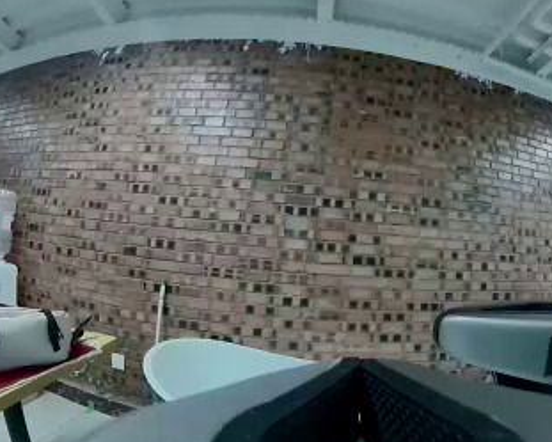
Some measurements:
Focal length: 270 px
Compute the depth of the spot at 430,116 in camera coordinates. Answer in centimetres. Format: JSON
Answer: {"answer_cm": 140.3}
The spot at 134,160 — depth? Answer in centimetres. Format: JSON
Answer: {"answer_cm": 162.8}
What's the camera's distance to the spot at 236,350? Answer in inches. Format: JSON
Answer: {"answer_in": 50.3}
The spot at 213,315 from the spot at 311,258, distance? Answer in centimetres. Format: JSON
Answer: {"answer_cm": 61.5}
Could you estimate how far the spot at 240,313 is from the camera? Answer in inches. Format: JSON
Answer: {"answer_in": 56.2}
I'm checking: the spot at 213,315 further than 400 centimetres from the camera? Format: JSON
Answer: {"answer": false}
